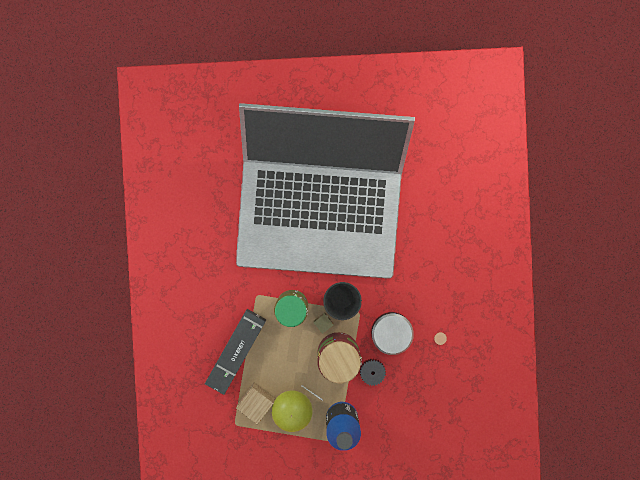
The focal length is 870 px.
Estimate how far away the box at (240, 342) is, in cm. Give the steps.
True size ≈ 17.6 cm
Endpoints: (214, 389), (256, 314)
Apparent size = √((256 − 214)² + (389 − 314)²) = 86 px
Depth = focal length × true size ÷ apparent size = 870 × 17.6 ÷ 86 = 178.0 cm
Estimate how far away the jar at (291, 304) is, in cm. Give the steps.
True size ≈ 7.1 cm
Endpoints: (291, 290), (291, 326)
Apparent size = 326 − 290 = 36 px
Depth = focal length × true size ÷ apparent size = 870 × 7.1 ÷ 36 = 171.6 cm
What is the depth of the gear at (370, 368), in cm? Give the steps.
True size ≈ 5.3 cm
Endpoints: (366, 360), (378, 383)
Apparent size = √((378 − 366)² + (383 − 360)²) = 26 px
Depth = focal length × true size ÷ apparent size = 870 × 5.3 ÷ 26 = 177.3 cm
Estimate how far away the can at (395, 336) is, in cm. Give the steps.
True size ≈ 8.8 cm
Endpoints: (377, 318), (407, 348)
Apparent size = √((407 − 377)² + (348 − 318)²) = 42 px
Depth = focal length × true size ÷ apparent size = 870 × 8.8 ÷ 42 = 182.3 cm
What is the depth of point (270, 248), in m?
1.793
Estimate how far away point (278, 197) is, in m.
1.788
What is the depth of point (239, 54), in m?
2.466
